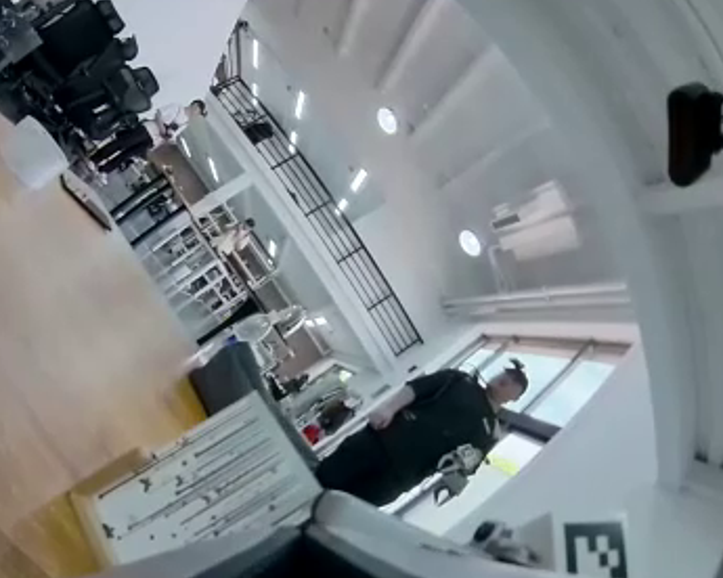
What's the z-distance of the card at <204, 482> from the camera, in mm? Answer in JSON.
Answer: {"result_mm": 152}
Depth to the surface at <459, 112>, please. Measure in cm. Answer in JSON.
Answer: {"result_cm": 492.2}
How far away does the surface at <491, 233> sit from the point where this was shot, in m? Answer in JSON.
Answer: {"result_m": 5.584}
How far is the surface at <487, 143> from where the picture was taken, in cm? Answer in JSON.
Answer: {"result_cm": 488.1}
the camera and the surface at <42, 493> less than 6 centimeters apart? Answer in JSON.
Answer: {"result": false}
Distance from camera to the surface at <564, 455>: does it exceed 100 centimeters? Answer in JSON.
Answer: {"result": true}
